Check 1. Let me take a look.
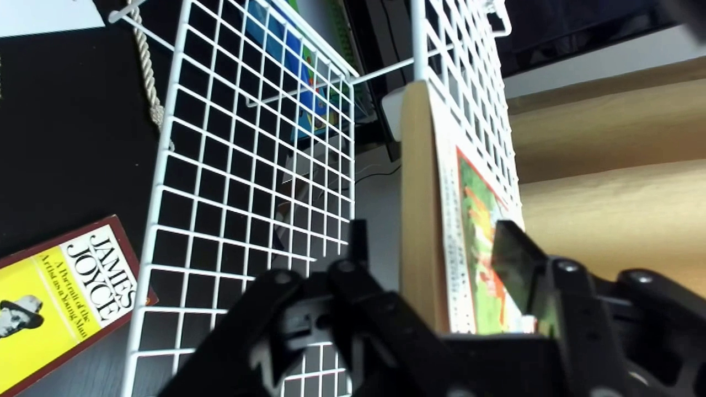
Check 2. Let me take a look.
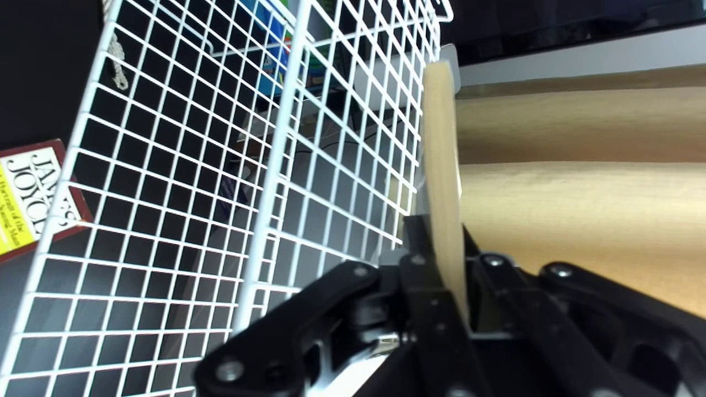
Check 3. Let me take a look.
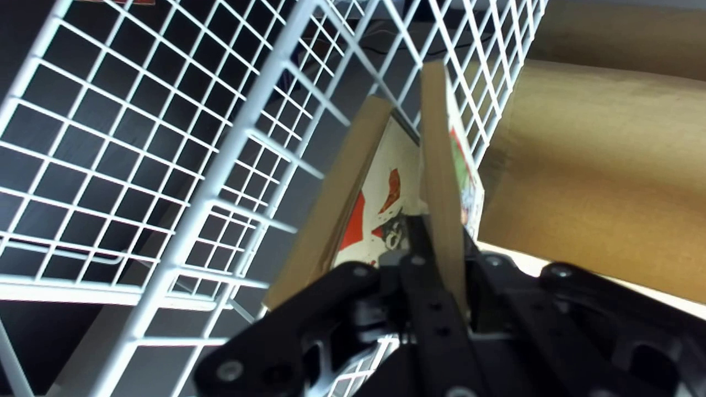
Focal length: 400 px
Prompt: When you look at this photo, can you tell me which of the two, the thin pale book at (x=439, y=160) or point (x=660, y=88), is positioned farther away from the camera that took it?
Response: point (x=660, y=88)

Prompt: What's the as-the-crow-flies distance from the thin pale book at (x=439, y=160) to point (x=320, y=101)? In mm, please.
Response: roughly 56 millimetres

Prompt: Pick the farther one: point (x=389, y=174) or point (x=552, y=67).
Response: point (x=552, y=67)

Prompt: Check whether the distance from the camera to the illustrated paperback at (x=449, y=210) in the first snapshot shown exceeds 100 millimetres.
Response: yes

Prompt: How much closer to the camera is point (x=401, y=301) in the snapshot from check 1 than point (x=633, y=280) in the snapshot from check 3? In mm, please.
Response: 381 millimetres

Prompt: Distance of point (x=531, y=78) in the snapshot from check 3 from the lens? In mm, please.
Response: roughly 494 millimetres

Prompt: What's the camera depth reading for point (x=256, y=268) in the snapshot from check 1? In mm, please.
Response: roughly 575 millimetres

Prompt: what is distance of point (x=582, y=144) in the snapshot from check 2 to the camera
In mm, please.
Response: roughly 559 millimetres

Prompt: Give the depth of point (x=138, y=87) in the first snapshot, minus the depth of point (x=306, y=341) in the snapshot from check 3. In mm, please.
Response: 379 millimetres

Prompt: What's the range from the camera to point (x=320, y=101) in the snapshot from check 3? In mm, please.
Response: roughly 167 millimetres

